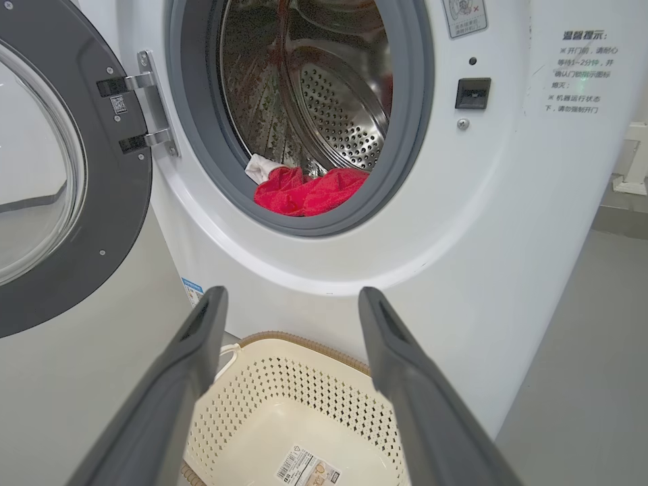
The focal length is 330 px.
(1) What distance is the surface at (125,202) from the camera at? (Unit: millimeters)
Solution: approx. 406 millimeters
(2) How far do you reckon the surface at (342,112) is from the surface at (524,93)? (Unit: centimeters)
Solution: approx. 45.2 centimeters
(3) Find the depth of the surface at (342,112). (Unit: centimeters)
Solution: approx. 63.8 centimeters
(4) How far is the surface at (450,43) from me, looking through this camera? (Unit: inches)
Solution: approx. 9.3 inches
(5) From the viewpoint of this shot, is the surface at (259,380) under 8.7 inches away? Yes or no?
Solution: no
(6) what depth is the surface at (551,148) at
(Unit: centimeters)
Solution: approx. 22.4 centimeters
